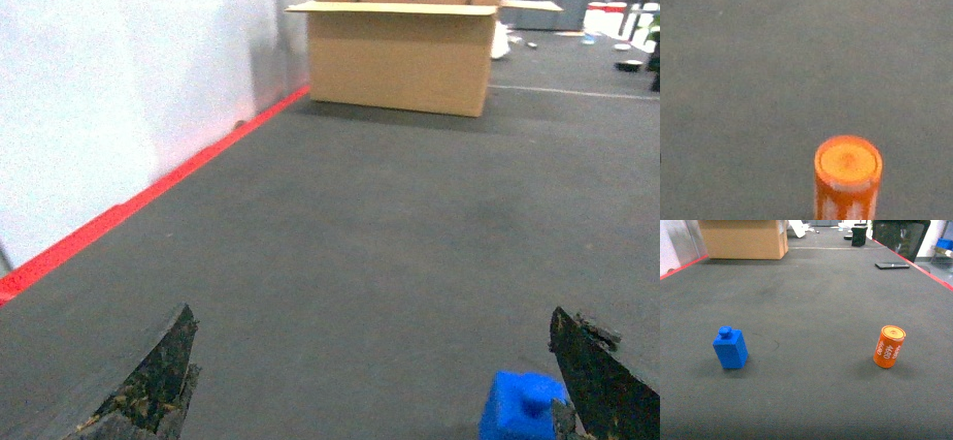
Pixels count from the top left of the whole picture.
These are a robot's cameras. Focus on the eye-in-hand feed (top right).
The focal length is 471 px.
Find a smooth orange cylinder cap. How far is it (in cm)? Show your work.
Pixel: (847, 197)
Endpoints: (815, 197), (877, 198)
Apparent size = √((877 − 815)² + (198 − 197)²) = 62 px
Physical size ≈ 4.2 cm
Depth = focal length × physical size ÷ apparent size = 471 × 4.2 ÷ 62 = 31.9 cm
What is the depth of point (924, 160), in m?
0.429
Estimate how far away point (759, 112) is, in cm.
48.7
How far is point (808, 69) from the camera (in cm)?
55.5
